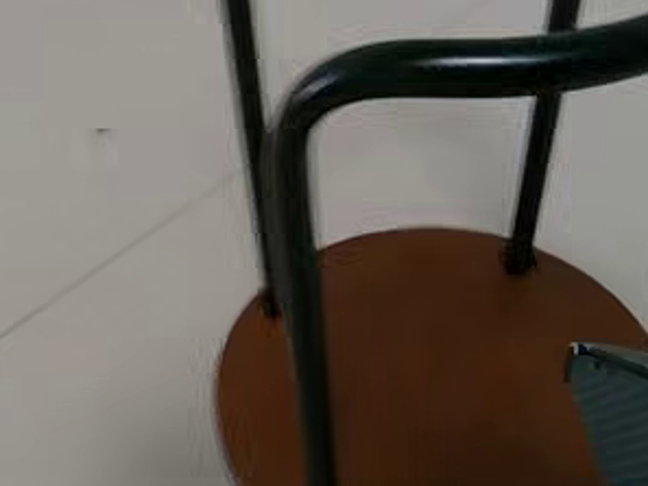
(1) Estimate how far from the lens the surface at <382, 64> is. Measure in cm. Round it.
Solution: About 11 centimetres from the camera.
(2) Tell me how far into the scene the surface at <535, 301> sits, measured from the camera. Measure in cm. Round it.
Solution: I'd estimate 22 centimetres.
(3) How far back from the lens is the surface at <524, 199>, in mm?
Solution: It's about 218 millimetres away.
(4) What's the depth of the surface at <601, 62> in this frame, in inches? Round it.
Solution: Somewhere near 4 inches.
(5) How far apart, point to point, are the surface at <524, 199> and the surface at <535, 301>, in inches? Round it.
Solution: Estimated: 1 inch.
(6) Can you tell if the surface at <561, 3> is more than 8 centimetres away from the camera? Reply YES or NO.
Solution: YES.
